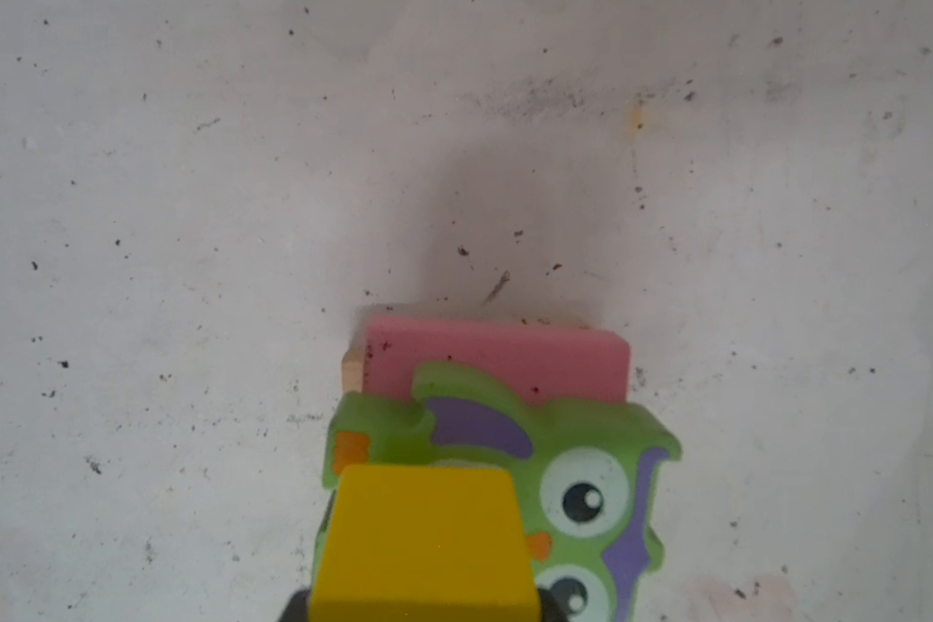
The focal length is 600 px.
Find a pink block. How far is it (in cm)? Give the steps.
Pixel: (549, 362)
Edge pixels: (365, 355), (629, 373)
Apparent span = √((629 − 365)² + (373 − 355)²) = 265 px
Real span ≈ 5.9 cm
Distance from the camera = focal length × real span ÷ apparent span = 600 × 5.9 ÷ 265 = 13.4 cm
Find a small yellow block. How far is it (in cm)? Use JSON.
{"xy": [423, 608], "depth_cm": 7.9}
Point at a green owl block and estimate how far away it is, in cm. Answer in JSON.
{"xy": [579, 451], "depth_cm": 11.9}
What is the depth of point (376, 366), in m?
0.135
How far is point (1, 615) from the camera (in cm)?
19.3
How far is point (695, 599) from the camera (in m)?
0.188
